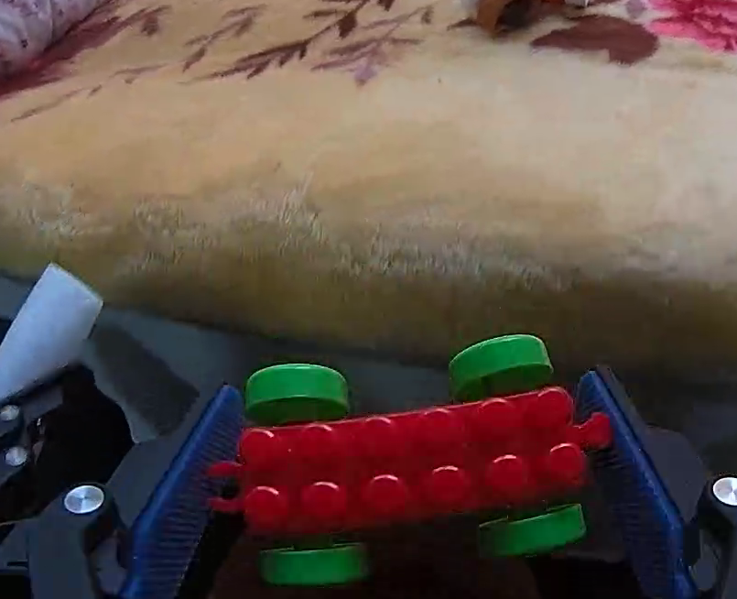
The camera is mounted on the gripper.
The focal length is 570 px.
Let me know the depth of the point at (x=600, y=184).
Around 220 mm.

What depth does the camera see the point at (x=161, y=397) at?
Around 463 mm.

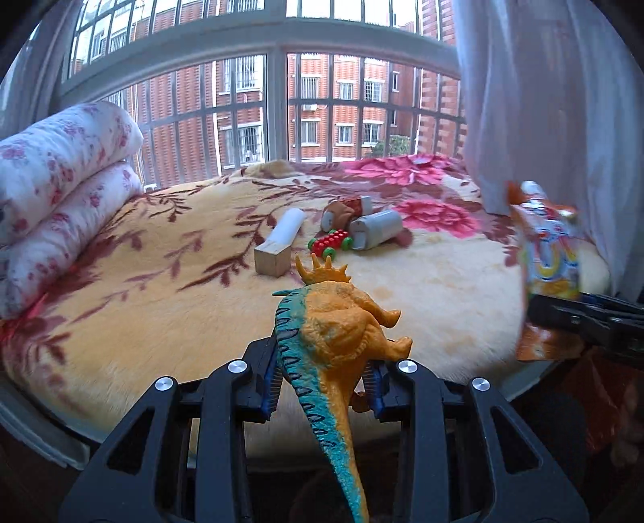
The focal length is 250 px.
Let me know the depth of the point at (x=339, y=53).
Around 559 mm.

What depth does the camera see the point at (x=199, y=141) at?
Around 714 mm.

